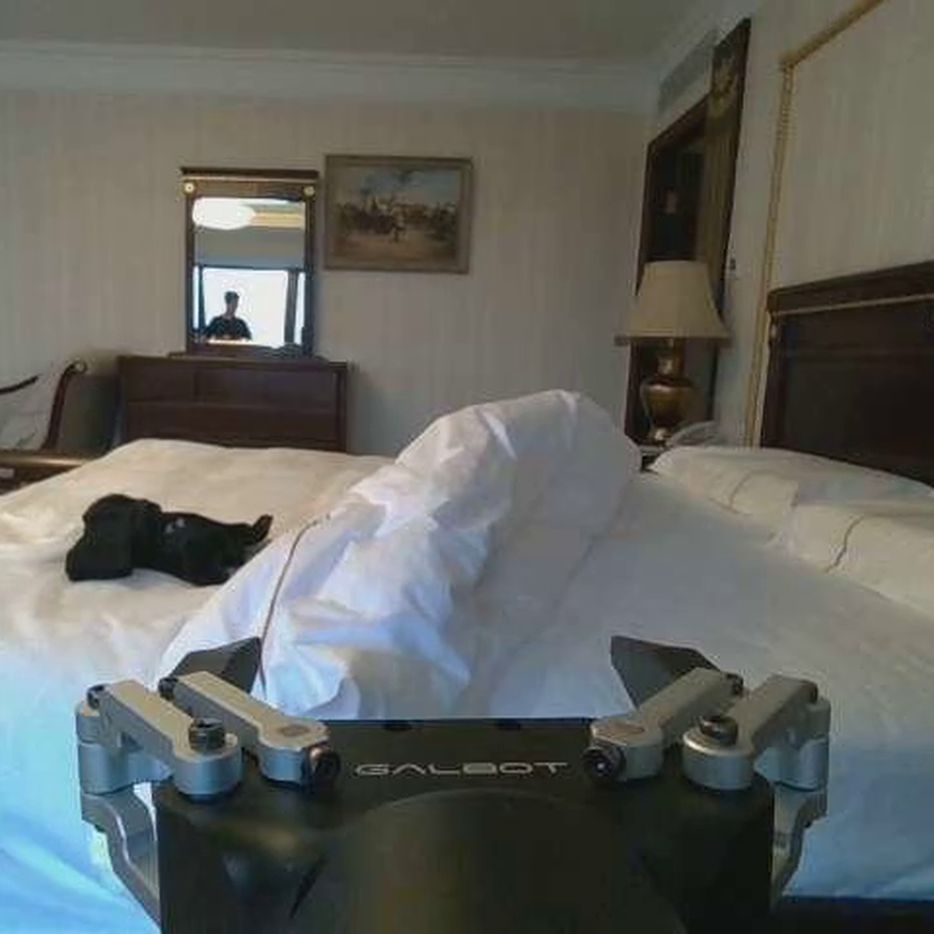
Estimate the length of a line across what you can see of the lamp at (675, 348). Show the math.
True size ≈ 56.6 cm
Edge pixels: (649, 262), (692, 400)
Size in the image = √((692 - 649)² + (400 - 262)²) = 145 px
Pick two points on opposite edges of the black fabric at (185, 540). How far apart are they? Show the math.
True size ≈ 25.8 cm
Edge pixels: (83, 537), (258, 543)
Size in the image = √((258 - 83)² + (543 - 537)²) = 175 px
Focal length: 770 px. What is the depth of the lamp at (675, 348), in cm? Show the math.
Distance from the camera = focal length × true size / size in the image = 770 × 56.6 / 145 = 300.6 cm
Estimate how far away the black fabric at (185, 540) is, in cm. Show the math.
Distance from the camera = focal length × true size / size in the image = 770 × 25.8 / 175 = 113.5 cm
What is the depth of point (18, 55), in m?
4.082
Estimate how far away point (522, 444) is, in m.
1.027
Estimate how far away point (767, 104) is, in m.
2.796
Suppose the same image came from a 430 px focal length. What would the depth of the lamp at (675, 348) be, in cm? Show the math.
Distance from the camera = focal length × true size / size in the image = 430 × 56.6 / 145 = 167.8 cm
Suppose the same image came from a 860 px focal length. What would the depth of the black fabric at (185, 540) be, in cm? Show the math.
Distance from the camera = focal length × true size / size in the image = 860 × 25.8 / 175 = 126.8 cm
